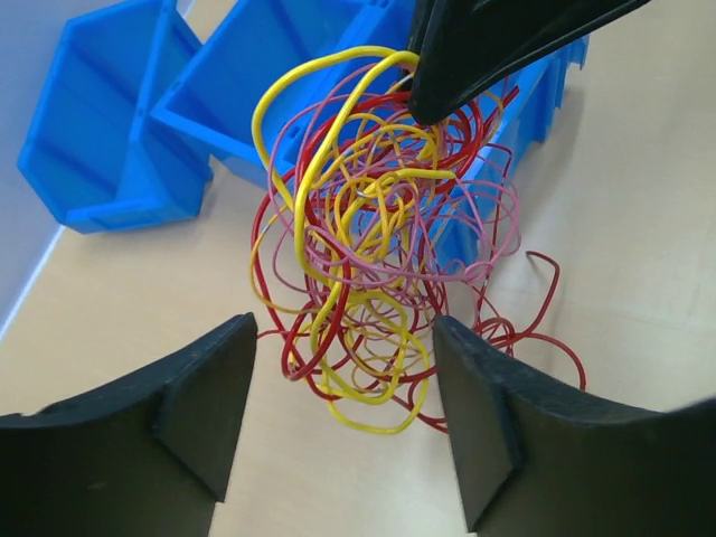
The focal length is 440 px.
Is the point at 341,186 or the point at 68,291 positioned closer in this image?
the point at 341,186

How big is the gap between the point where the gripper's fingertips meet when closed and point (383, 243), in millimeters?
30

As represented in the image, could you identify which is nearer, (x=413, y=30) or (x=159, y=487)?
(x=159, y=487)

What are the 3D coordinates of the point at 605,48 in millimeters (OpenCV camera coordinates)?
(228, -211, 404)

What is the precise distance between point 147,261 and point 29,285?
17.5 centimetres

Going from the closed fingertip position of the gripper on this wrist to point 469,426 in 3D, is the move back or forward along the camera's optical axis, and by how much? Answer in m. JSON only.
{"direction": "back", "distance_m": 0.046}

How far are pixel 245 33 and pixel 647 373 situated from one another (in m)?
0.458

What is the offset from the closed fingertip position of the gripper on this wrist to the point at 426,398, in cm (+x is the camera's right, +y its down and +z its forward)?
(5.8, 8.2, 19.7)

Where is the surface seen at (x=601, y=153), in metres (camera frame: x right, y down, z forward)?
(0.205, -0.103, 0.371)

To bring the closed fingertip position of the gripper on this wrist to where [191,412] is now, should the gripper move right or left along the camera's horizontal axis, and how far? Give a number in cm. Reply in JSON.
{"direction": "left", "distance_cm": 3.1}

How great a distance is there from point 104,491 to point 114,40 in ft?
1.967

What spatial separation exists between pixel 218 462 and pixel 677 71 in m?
0.466

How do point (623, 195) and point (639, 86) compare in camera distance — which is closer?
point (623, 195)

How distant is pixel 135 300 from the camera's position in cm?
47.1

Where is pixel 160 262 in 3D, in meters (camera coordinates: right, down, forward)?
(-0.220, -0.014, 0.479)

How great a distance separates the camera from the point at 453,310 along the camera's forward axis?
0.364m

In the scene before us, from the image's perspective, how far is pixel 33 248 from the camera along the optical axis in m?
0.530

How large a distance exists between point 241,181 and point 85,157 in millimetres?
187

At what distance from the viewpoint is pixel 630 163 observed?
0.361m

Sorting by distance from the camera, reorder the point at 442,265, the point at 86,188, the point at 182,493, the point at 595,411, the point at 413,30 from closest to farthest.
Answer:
the point at 595,411, the point at 182,493, the point at 413,30, the point at 442,265, the point at 86,188

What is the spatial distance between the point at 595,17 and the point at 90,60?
1.904 feet

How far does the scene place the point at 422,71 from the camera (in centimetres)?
13.6

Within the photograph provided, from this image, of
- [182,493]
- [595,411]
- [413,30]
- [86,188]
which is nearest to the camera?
[595,411]

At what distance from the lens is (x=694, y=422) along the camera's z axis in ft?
0.126

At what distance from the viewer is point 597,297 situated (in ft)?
1.094

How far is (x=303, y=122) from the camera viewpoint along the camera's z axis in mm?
340

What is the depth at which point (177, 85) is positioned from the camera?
40.3 cm
